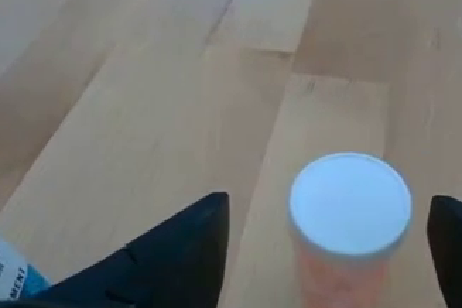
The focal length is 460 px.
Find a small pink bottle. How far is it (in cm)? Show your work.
Position in the image: (349, 199)
Edge pixels: (294, 245), (397, 245)
Span in pixels = 397 - 294 = 103 px
Actual span: about 2.3 cm
Distance = focal length * actual span / span in pixels = 460 * 2.3 / 103 = 10.3 cm
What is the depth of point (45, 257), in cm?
16.1
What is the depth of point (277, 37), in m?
0.24
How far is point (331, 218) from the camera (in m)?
0.10
